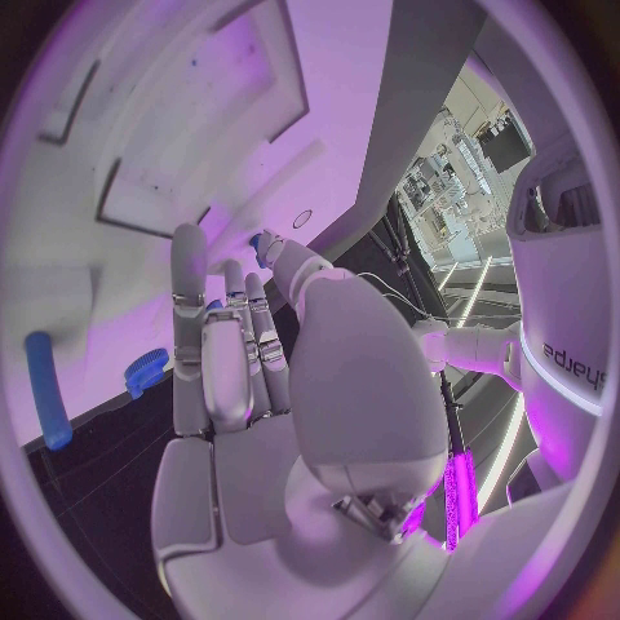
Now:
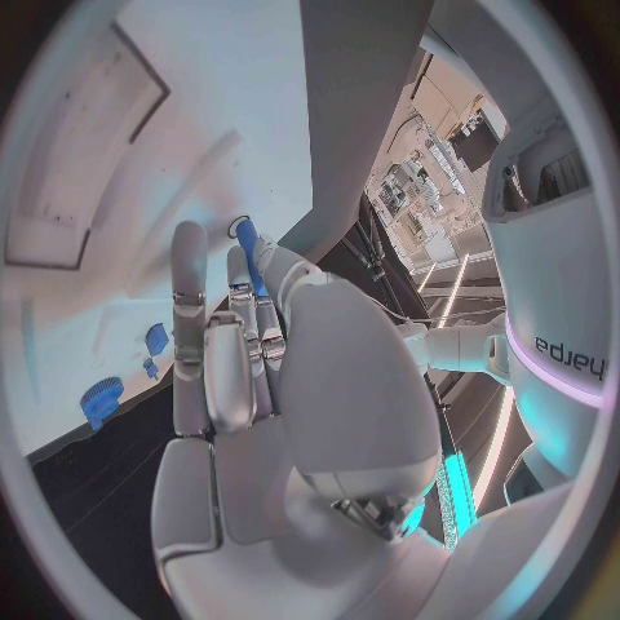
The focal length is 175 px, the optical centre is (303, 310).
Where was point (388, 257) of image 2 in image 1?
[412, 252]
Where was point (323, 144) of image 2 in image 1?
[375, 152]
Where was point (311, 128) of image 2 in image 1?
[371, 140]
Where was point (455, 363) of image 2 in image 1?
[471, 364]
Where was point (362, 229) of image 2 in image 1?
[389, 223]
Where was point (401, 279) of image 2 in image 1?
[422, 275]
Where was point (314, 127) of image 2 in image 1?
[373, 139]
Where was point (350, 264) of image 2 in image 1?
[376, 256]
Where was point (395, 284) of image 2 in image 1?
[418, 280]
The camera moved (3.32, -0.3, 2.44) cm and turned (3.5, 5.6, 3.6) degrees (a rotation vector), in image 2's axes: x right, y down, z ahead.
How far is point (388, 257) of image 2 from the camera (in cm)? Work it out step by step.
In image 1: (412, 252)
Lens distortion: too large to triangulate
Depth: about 140.2 cm
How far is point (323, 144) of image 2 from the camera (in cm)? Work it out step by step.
In image 1: (375, 152)
Lens distortion: too large to triangulate
Depth: about 13.2 cm
